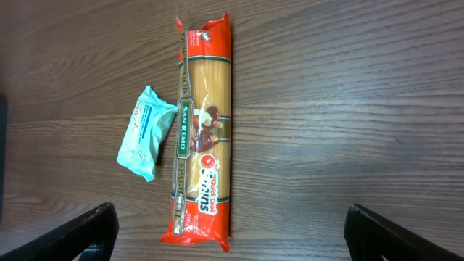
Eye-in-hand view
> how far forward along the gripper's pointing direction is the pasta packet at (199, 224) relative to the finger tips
0.146 m in the pointing direction.
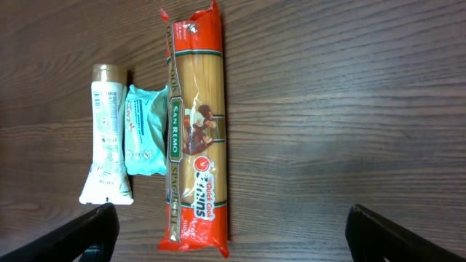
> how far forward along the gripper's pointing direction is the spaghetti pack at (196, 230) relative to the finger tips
0.132 m in the pointing direction.
